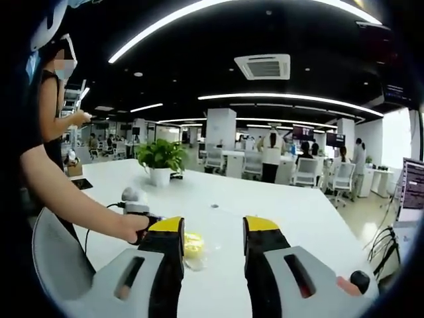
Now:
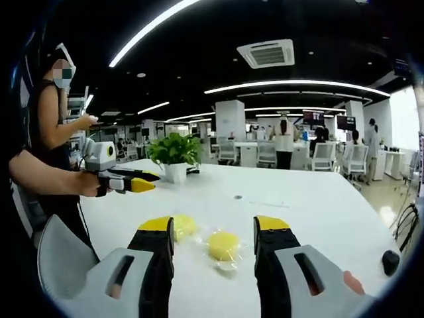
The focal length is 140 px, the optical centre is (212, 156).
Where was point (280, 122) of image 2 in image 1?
[270, 134]
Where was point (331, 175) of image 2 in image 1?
[310, 190]
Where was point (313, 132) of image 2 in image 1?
[300, 147]
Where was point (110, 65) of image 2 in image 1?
[109, 61]
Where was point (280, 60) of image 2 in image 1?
[276, 74]
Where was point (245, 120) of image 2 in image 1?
[236, 129]
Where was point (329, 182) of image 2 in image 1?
[308, 197]
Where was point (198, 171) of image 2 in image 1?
[181, 177]
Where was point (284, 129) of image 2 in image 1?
[273, 141]
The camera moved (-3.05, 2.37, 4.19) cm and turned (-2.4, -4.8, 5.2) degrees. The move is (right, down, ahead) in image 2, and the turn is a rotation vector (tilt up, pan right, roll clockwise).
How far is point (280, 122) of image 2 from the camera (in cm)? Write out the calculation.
Same point in image 1: (270, 134)
Lens distortion: too large to triangulate
Depth ≈ 247.8 cm
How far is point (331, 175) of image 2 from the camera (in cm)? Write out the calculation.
Same point in image 1: (310, 190)
Lens distortion: too large to triangulate
Depth ≈ 75.3 cm
